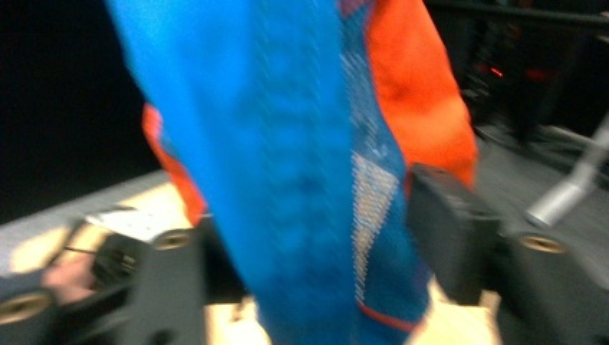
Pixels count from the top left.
In this picture, how far from the camera is the surface at (591, 163)?
1) 1.35m
2) 0.75m
3) 4.42m
4) 2.44m

1) 1.35m

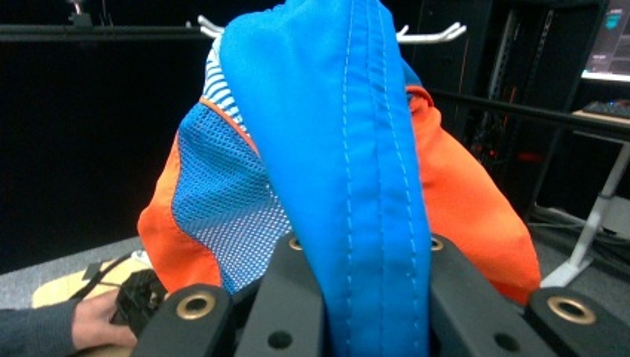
In this picture, how far from the camera is the surface at (546, 234)?
1) 1.22m
2) 1.85m

2) 1.85m

